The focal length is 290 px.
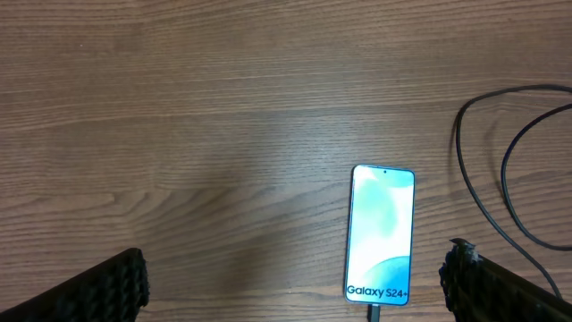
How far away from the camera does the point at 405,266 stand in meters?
0.338

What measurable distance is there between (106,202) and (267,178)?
19.0cm

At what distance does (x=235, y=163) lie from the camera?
13.76 inches

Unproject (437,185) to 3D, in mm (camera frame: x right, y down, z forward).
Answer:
(187, 29, 358)

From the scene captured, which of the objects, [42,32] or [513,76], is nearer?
[42,32]

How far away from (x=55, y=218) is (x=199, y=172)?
173 millimetres

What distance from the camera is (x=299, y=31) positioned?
371mm

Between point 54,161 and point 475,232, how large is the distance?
514 millimetres

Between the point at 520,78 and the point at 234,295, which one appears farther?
the point at 520,78

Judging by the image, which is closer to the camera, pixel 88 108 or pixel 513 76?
pixel 88 108

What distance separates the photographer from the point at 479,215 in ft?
1.171

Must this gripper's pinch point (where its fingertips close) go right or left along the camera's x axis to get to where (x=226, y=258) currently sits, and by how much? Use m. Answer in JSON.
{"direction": "left", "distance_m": 0.069}

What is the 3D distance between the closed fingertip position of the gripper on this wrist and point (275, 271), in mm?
262

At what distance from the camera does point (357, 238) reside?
13.36 inches

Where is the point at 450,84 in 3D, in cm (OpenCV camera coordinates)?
(21.3, -10.0, 37.3)

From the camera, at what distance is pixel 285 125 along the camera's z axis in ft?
1.172

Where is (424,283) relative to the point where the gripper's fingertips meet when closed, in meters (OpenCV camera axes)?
(0.042, 0.002, -0.010)

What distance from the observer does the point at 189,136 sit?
350 millimetres

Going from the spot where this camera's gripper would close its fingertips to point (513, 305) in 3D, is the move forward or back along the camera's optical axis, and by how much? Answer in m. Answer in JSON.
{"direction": "back", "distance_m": 0.032}

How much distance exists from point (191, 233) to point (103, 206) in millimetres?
109

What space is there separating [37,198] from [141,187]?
12.0 centimetres

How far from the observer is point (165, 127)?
0.350m

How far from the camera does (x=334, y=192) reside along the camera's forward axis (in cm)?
35.2

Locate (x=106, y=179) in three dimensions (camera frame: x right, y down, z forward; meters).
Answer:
(-0.213, 0.021, 0.340)

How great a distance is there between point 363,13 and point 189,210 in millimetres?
332
